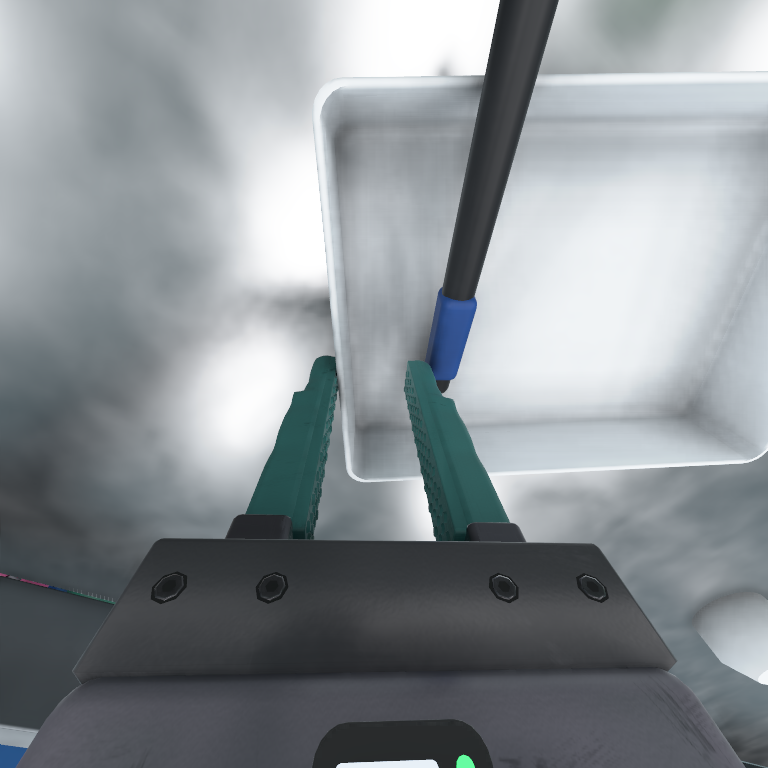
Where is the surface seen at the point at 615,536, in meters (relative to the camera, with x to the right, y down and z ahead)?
(0.191, 0.126, 0.277)

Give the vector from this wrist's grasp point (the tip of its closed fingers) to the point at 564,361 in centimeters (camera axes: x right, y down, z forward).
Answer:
(11.2, -0.8, 3.0)

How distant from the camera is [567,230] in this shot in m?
0.165

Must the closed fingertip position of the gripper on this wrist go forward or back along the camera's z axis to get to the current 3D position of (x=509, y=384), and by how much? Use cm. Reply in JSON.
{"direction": "forward", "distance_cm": 3.5}

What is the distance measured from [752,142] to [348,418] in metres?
0.223

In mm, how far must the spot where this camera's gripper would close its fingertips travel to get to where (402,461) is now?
52

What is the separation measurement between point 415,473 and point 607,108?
0.566ft

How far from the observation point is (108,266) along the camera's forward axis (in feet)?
0.545

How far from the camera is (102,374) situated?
192 mm

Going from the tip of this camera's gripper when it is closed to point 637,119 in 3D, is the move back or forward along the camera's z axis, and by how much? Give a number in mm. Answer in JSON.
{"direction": "back", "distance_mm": 25}

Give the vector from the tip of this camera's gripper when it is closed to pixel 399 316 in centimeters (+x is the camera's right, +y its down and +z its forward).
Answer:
(1.4, -3.1, 1.3)

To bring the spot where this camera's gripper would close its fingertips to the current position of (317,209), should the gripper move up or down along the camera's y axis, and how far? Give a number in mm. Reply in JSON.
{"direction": "up", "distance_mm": 77}

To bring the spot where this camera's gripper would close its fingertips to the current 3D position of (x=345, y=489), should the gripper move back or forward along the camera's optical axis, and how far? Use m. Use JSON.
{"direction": "forward", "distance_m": 0.072}

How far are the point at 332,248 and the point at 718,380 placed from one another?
0.760ft

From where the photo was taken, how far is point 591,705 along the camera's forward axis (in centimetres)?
4.1

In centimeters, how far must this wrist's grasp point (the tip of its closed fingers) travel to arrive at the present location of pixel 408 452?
5.2

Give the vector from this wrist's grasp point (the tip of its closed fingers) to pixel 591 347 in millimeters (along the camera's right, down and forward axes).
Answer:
(126, -16, 27)

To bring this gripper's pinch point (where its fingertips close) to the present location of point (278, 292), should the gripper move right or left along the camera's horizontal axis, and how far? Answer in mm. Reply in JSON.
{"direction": "left", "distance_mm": 49}

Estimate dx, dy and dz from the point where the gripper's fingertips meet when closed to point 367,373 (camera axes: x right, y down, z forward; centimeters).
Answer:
(-0.4, -0.1, 2.8)

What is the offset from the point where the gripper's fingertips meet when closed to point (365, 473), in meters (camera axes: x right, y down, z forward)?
(-0.004, 0.052, 0.007)
